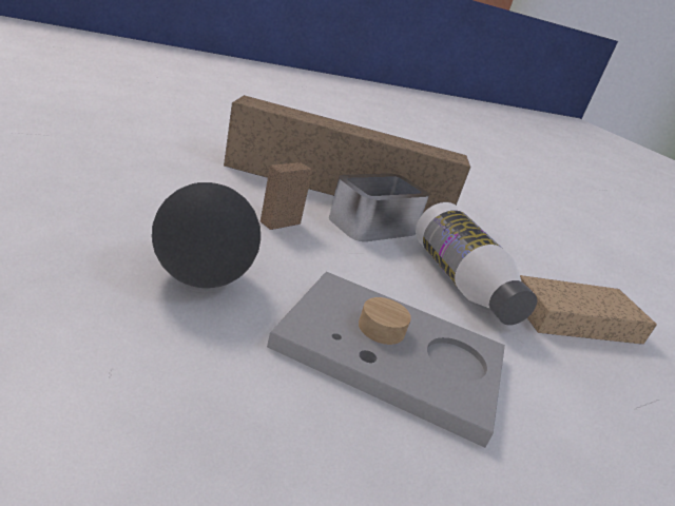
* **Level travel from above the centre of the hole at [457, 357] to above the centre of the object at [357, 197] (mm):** 193
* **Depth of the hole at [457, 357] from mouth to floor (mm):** 4
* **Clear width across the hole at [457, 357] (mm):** 38
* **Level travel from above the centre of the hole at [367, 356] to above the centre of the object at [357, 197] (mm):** 204
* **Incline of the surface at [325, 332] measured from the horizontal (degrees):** 0
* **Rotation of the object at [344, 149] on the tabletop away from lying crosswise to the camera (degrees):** 7
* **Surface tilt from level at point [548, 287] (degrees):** 0
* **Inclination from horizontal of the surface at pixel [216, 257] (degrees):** 84
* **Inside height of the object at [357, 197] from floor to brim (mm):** 33
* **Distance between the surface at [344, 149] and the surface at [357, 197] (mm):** 84
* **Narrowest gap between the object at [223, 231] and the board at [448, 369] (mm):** 37
